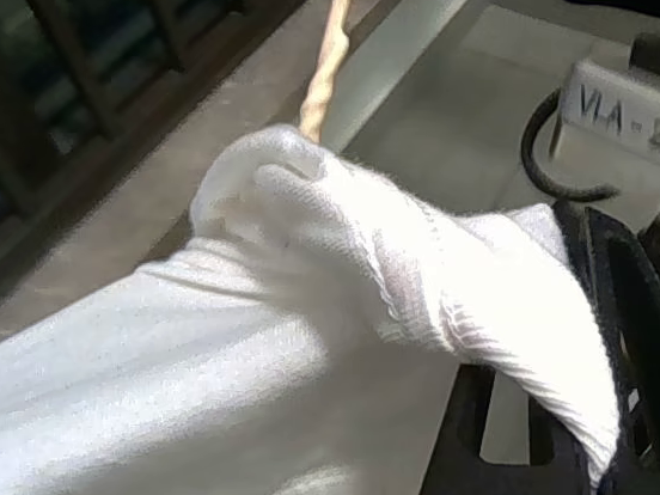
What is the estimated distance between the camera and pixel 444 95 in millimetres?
1386

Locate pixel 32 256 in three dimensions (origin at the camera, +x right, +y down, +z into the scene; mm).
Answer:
(-314, 10, 923)

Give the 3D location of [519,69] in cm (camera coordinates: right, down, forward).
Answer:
(34.8, -32.9, 139.9)

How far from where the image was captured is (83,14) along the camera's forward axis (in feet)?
3.023

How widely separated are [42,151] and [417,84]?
0.685 m

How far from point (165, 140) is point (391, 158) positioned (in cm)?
41.9

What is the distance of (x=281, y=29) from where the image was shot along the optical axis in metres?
1.130

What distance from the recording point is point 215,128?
1.033 m

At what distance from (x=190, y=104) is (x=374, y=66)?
1.156ft

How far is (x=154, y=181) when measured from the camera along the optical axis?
99.2 cm

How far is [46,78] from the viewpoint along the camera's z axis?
3.021 ft

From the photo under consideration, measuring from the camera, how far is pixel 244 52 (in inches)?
43.10

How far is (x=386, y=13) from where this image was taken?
122.2 cm

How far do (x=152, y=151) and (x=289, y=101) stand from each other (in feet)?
0.594

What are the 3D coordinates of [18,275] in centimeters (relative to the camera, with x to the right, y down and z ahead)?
(-32.6, 3.1, 91.6)

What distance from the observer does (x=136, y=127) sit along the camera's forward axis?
0.984 metres

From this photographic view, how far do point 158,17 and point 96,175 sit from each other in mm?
197
